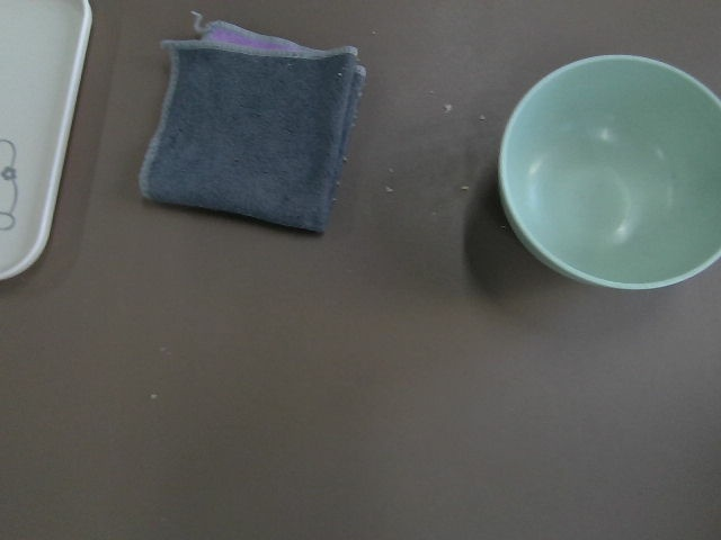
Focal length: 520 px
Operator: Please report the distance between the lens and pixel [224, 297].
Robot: It's 33.3 cm away.
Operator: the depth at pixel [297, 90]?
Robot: Roughly 34.6 cm.
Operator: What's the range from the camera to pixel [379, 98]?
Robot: Roughly 35.5 cm.
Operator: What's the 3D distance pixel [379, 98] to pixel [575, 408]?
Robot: I'd say 23.6 cm.
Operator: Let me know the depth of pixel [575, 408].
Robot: Roughly 31.4 cm.
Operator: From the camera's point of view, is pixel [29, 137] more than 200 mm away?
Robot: yes
